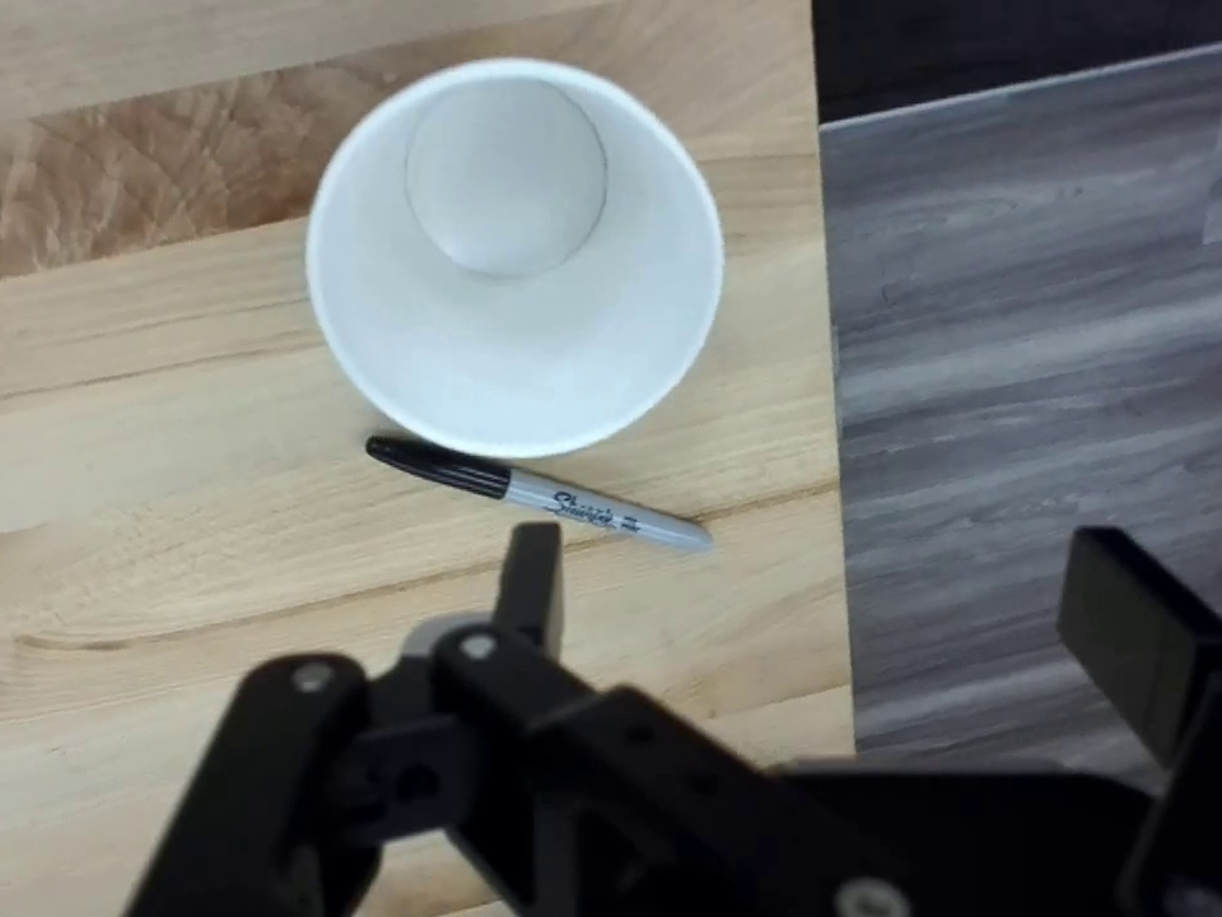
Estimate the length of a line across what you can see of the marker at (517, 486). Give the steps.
Physical span ≈ 13.6 cm
Edges: (367, 444), (711, 542)
Apparent span = √((711 − 367)² + (542 − 444)²) = 358 px
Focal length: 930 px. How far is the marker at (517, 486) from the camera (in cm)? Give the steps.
Distance = focal length × physical span / apparent span = 930 × 13.6 / 358 = 35.3 cm
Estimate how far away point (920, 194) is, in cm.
123.6
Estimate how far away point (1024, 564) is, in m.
1.598
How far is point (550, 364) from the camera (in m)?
0.251
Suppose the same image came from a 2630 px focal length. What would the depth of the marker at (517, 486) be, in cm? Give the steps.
Distance = focal length × physical span / apparent span = 2630 × 13.6 / 358 = 99.9 cm
